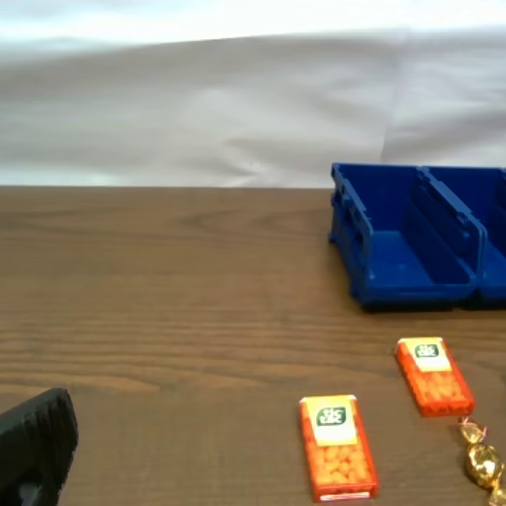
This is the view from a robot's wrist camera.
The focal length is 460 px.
If the robot kept only the left half of the image, would the gold candy at x=484, y=464 still be visible?
No
If this photo were cut into a left photo and a right photo, which one, left or right, would the gold candy at x=484, y=464 mostly be missing from?
Left
